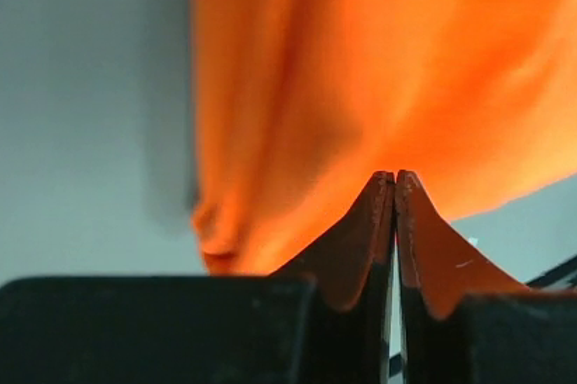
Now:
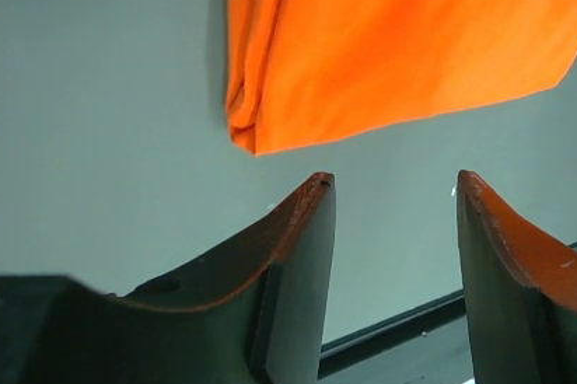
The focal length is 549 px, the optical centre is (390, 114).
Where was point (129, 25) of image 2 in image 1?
[12, 201]
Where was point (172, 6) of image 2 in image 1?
[77, 163]
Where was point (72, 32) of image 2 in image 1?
out of view
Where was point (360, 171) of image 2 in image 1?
hidden
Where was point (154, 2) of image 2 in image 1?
[46, 165]
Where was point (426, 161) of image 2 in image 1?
hidden
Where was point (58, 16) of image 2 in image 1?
out of view
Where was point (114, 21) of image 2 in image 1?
out of view
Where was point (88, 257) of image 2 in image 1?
out of view
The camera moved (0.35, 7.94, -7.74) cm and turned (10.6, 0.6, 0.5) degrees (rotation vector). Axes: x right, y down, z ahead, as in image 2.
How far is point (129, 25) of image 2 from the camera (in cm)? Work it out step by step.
Same point in image 1: (12, 201)
Lens distortion: too large to triangulate
Depth ≈ 20.3 cm
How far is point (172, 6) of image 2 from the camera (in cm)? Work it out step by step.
Same point in image 1: (77, 163)
Lens distortion: small
Without the rotation = (77, 163) rotated by (-10.6, -0.6, -0.5) degrees = (59, 272)
Shift in y = 272 − 6 = 266 px
Pixels from centre = 272 − 114 = 158 px
Depth = (focal length × move down − pixels from centre × move ahead) / shift = (549 × 7.94 − 158 × (-7.74)) / 266 = (4359.06 − (-1222.92)) / 266 = 5581.98 / 266 = 21.0 cm
